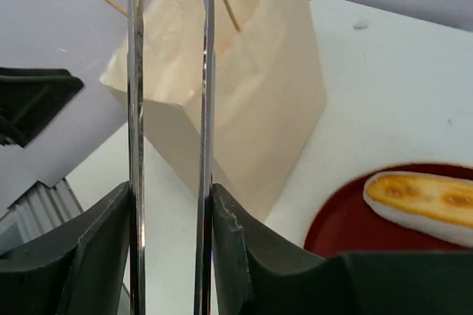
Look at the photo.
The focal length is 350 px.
Scanning the photo from its right edge to its left, does the centre come after or before the plate at pixel (345, 224)? Format: JSON
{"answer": "after"}
With pixel columns counted from the left edge, is the plate at pixel (345, 224)'s column minus the centre column negative or positive? Format: JSON
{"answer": "positive"}
